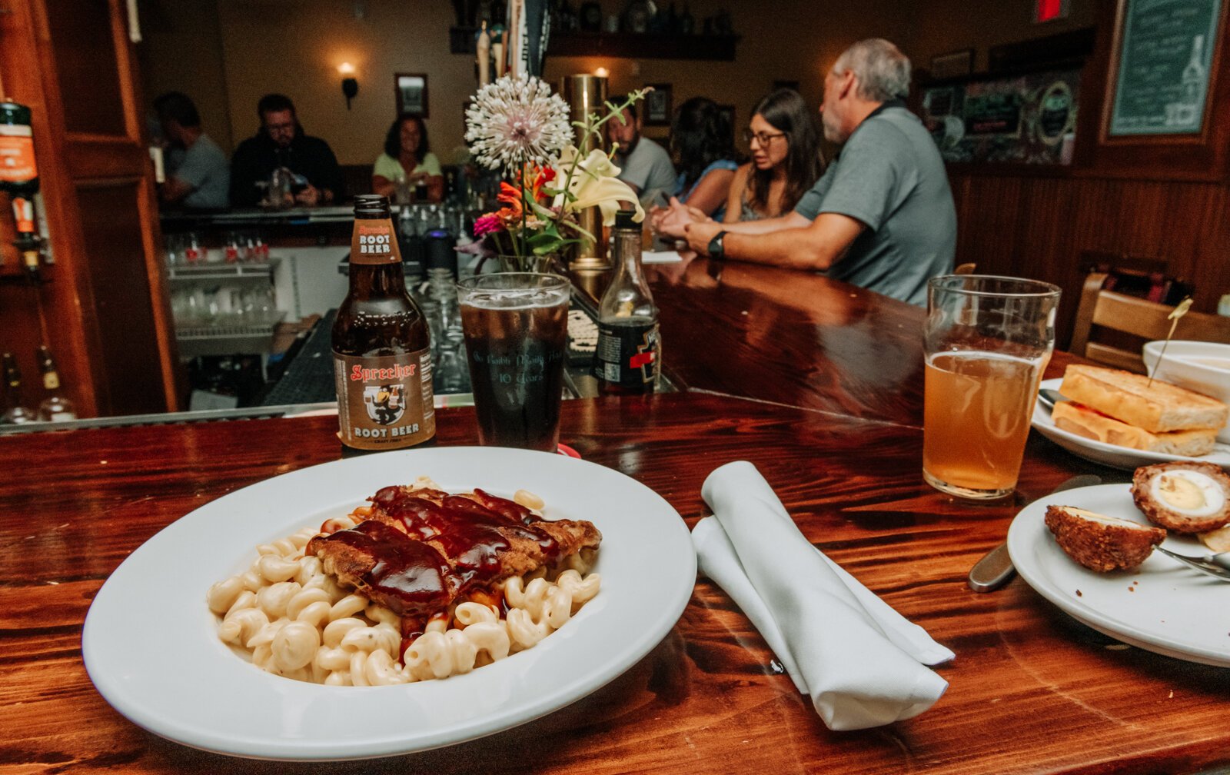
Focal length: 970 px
In the real world, how wide is the sprecher root beer bottle near column 380, row 344?
[A] 11.6 cm
[B] 18.8 cm
[C] 7.2 cm

[C]

What's the span of the mac and cheese dish along its longest direction?
[A] 5.2 cm
[B] 20.2 cm
[C] 10.3 cm
[D] 39.8 cm

[B]

Can you measure the rolled white napkin near column 813, row 608 to the mac and cheese dish near column 410, row 590?
[A] 2.4 cm
[B] 4.9 cm
[C] 20.6 cm
[D] 10.0 cm

[C]

The sprecher root beer bottle near column 380, row 344 — depth?
[A] 20.0 cm
[B] 10.5 cm
[C] 73.3 cm
[D] 38.3 cm

[C]

What's the end-to-end length of the sprecher root beer bottle near column 380, row 344?
[A] 18.9 cm
[B] 13.5 cm

[A]

How long is the barbecue sauce glazed pork in actual size?
[A] 39.4 cm
[B] 62.1 cm
[C] 15.8 cm
[D] 25.0 cm

[C]

